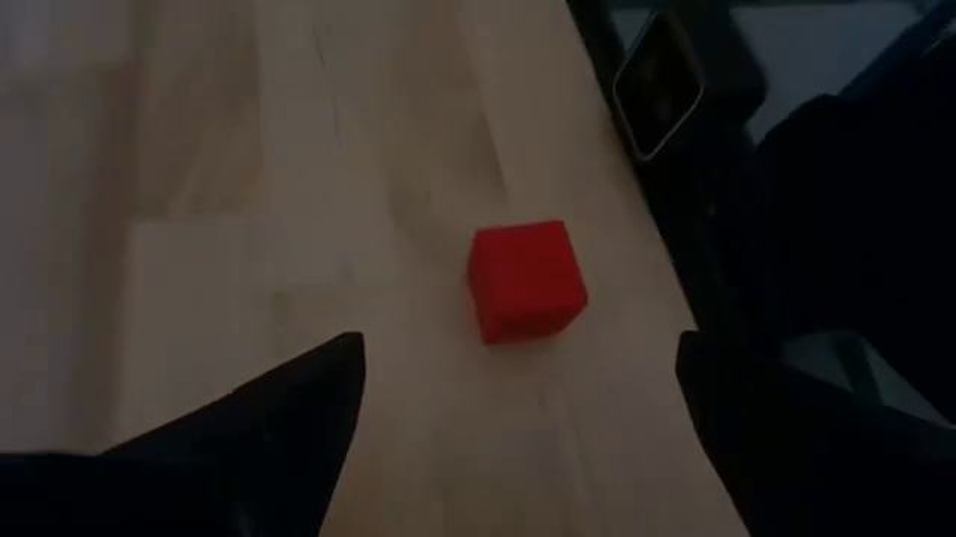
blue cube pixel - Can't see any blue cube.
